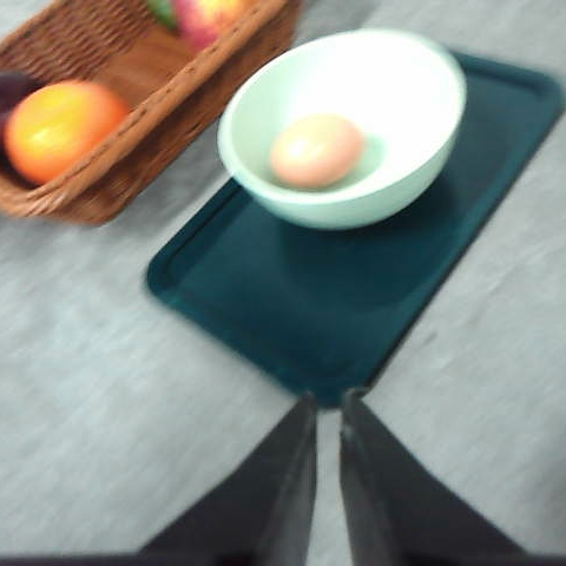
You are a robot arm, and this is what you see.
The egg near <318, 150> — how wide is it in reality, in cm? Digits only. 5.3
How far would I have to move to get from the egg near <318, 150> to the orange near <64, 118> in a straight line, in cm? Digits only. 16.5
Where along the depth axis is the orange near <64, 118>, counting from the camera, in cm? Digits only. 33.6
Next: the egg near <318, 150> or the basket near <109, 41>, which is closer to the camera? egg
